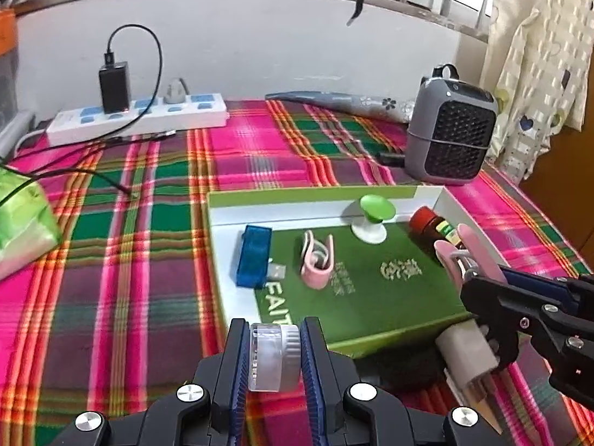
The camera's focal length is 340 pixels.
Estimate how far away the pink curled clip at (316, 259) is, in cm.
26.0
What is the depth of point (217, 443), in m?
0.07
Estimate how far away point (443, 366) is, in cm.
19.2
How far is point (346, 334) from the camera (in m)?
0.22
